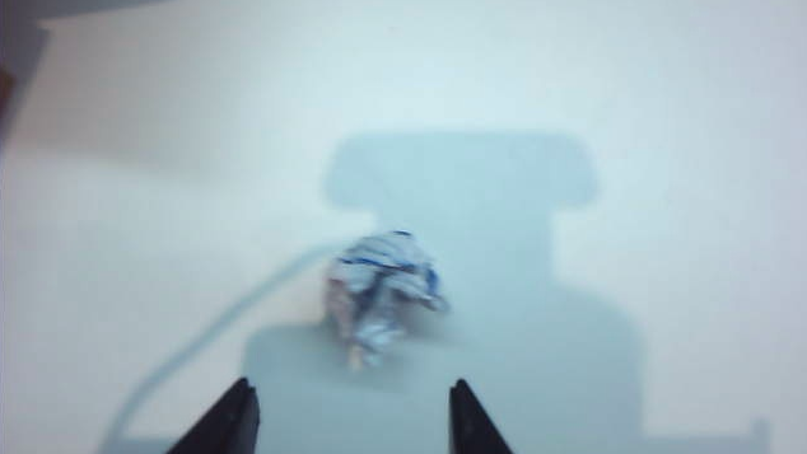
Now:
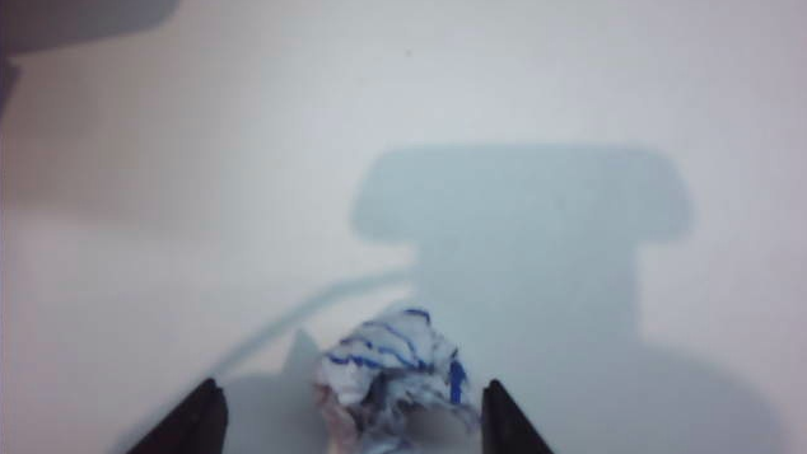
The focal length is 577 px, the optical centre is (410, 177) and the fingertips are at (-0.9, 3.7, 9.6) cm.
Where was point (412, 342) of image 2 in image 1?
[403, 250]
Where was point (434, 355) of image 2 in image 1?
[417, 261]
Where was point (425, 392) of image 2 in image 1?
[410, 285]
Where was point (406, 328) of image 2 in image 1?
[397, 242]
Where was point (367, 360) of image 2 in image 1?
[370, 260]
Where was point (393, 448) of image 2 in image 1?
[386, 327]
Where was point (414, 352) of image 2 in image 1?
[404, 256]
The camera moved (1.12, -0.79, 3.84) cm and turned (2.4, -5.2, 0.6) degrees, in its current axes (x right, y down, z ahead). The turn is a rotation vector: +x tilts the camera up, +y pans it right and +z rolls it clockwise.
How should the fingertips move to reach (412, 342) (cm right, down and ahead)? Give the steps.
Same point in image 1: (403, 250)
Lens distortion: small
With the camera's turn undone = (403, 250) rotated by (-2.4, 5.2, -0.6) degrees = (456, 275)
Parallax in y = 275 − 342 = -67 px
Pixels from centre = 275 − 177 = 98 px
Depth = (focal length × move down − pixels from centre × move ahead) ÷ parallax = (577 × (-0.79) − 98 × 3.84) ÷ (-67) = (-455.83 − 376.32) ÷ (-67) = -832.15 ÷ (-67) = 12.4 cm
Right of the camera = (x − centre x) × depth ÷ focal length = (412 − 410) × 12.4 ÷ 577 = 0.0 cm
Down from the camera = (y − centre y) × depth ÷ focal length = (342 − 177) × 12.4 ÷ 577 = 3.5 cm
From the fingertips = (right, down, depth) − fingertips = (0.0, 3.5, 12.4) − (-0.9, 3.7, 9.6) = (0.9, -0.2, 2.8) cm
Between the fingers? no
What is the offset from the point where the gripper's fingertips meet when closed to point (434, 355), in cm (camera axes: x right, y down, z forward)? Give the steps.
Same point in image 1: (417, 261)
Lens distortion: small
With the camera's turn undone = (417, 261) rotated by (-2.4, 5.2, -0.6) degrees = (471, 286)
Parallax in y = 286 − 355 = -69 px
Pixels from centre = 286 − 177 = 109 px
Depth = (focal length × move down − pixels from centre × move ahead) ÷ parallax = (577 × (-0.79) − 109 × 3.84) ÷ (-69) = (-455.83 − 418.56) ÷ (-69) = -874.39 ÷ (-69) = 12.7 cm
Right of the camera = (x − centre x) × depth ÷ focal length = (434 − 410) × 12.7 ÷ 577 = 0.5 cm
Down from the camera = (y − centre y) × depth ÷ focal length = (355 − 177) × 12.7 ÷ 577 = 3.9 cm
From the fingertips = (right, down, depth) − fingertips = (0.5, 3.9, 12.7) − (-0.9, 3.7, 9.6) = (1.4, 0.2, 3.1) cm
Between the fingers? no
